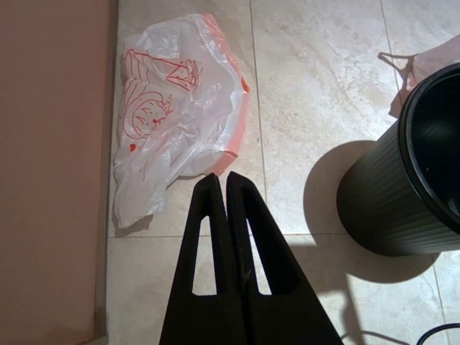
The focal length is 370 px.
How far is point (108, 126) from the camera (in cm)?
67.1
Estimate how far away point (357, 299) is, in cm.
65.7
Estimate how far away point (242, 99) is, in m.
0.736
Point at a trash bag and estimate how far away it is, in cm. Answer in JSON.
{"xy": [186, 91], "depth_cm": 64.8}
